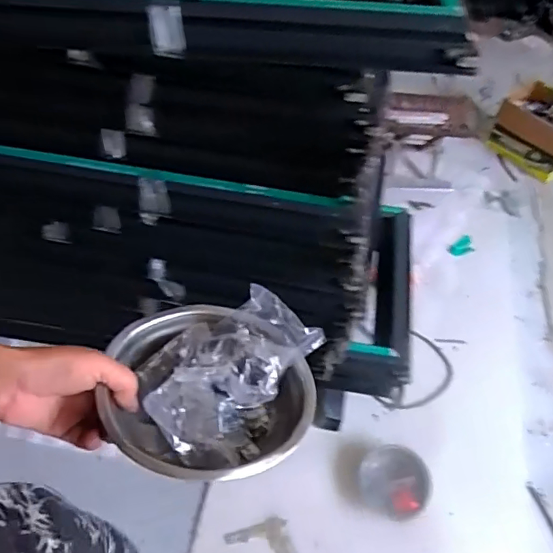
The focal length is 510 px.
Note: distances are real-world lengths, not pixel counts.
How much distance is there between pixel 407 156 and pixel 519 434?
1155 mm

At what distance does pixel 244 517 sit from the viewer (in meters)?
1.300

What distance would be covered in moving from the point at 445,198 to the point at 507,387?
748 mm

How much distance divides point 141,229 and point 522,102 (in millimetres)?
1725

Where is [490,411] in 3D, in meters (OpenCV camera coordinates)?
(0.638, 0.400, 1.504)

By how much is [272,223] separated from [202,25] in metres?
0.355

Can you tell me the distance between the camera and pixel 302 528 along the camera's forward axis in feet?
4.231

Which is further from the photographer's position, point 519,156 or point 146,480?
point 519,156

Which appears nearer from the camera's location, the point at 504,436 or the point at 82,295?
the point at 82,295

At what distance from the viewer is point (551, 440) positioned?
4.766ft

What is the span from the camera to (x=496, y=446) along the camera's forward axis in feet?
4.727

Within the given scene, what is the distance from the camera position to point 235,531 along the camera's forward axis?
1.283m

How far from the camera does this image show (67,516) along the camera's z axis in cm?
60.5

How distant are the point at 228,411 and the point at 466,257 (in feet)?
5.076

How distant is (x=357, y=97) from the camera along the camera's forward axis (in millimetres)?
743

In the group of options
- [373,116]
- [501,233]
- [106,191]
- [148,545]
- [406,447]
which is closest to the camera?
[373,116]

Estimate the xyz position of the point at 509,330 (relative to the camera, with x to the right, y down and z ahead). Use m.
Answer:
(0.765, 0.178, 1.661)

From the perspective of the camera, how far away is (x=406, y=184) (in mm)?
1949

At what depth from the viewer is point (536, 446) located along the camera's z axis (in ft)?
4.733

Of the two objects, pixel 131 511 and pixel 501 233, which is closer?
pixel 131 511

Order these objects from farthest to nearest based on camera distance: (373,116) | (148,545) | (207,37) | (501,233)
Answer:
(501,233)
(148,545)
(373,116)
(207,37)

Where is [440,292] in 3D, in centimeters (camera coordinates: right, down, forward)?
(56.0, 5.4, 172.0)

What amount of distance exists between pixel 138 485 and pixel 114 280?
55.4 centimetres
